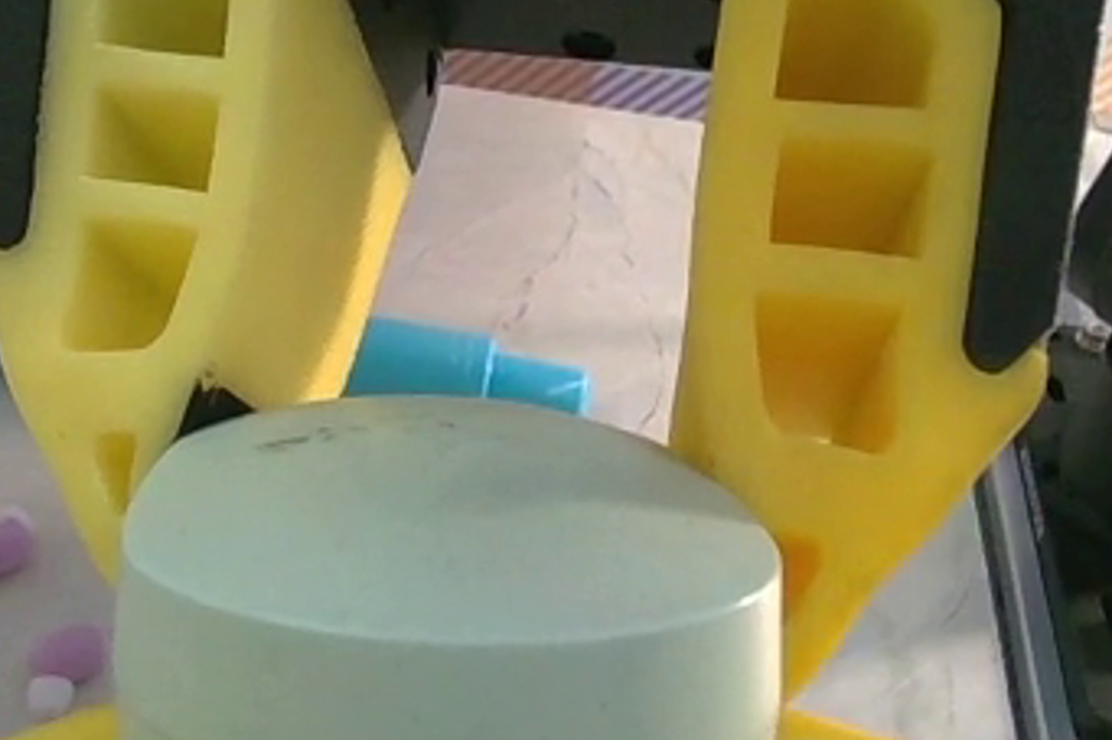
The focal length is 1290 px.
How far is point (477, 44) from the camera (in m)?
0.156
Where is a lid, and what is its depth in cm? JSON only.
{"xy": [448, 601], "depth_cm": 6.3}
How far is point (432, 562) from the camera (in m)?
0.067
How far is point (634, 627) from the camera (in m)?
0.062
